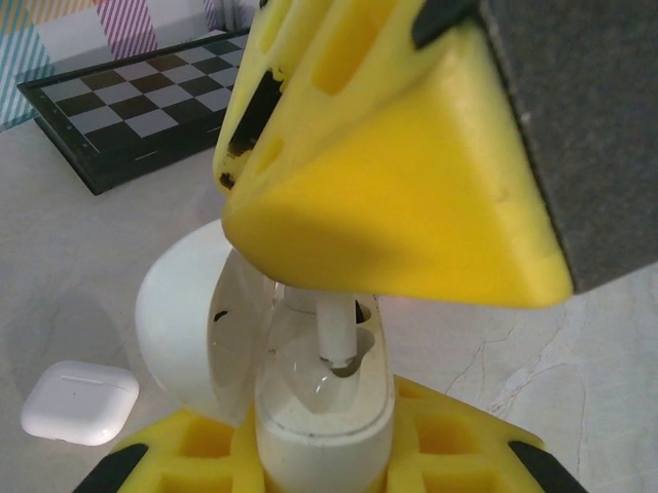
- depth at the closed white case near <81, 401>: 9.0 inches
- camera range to the small white earbud: 2.5 inches
- the small white earbud near <334, 334> to the open white plastic charging case near <319, 411> dist: 0.5 inches
- the closed white case near <81, 401> grip opening: 2.3 inches
